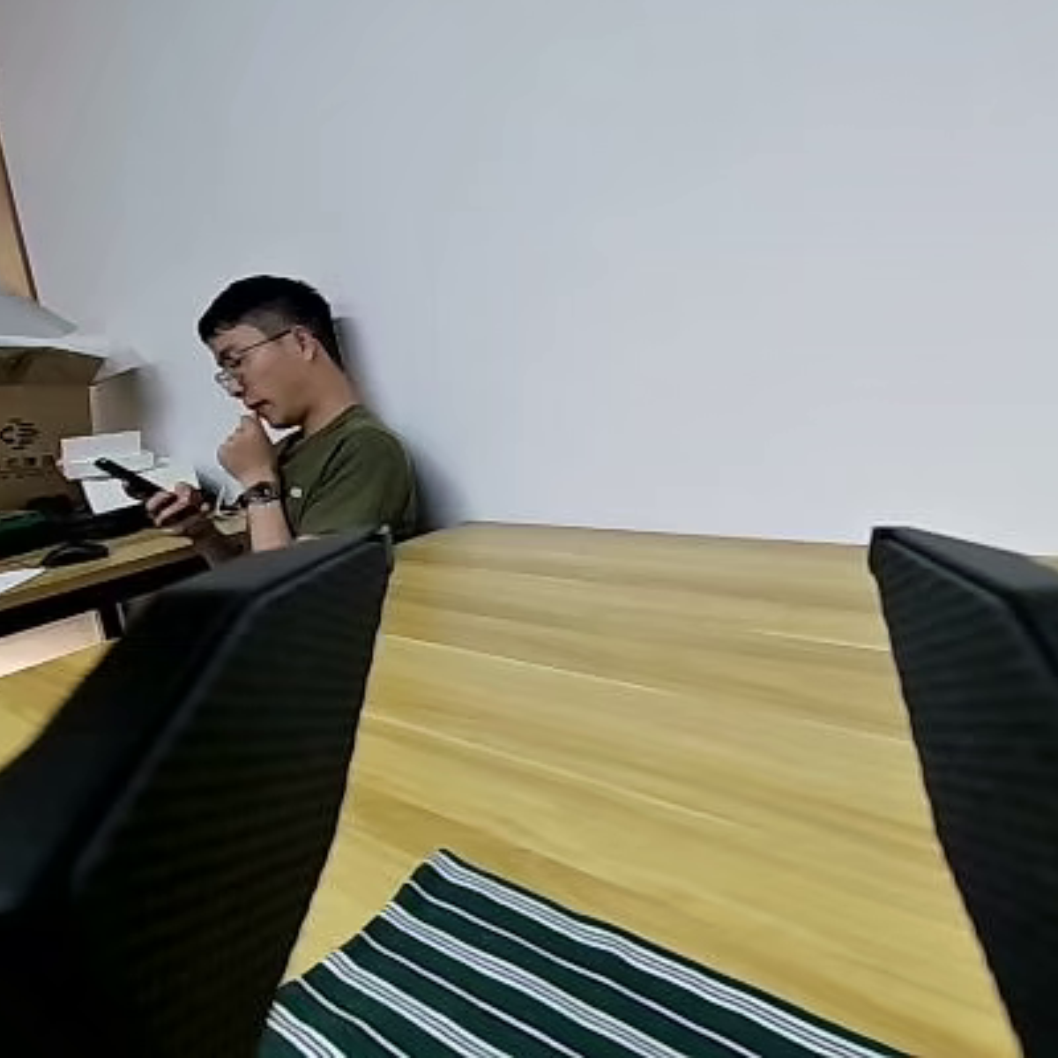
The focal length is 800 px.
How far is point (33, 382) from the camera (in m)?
1.522
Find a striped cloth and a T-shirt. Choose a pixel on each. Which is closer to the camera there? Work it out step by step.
Striped cloth: at (472, 966), depth ≈ 36.0 cm
T-shirt: at (345, 474), depth ≈ 116.5 cm
Compare the depths: 36.0 < 116.5
Answer: striped cloth
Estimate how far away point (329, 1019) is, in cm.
34.1
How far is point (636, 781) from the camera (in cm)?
49.2
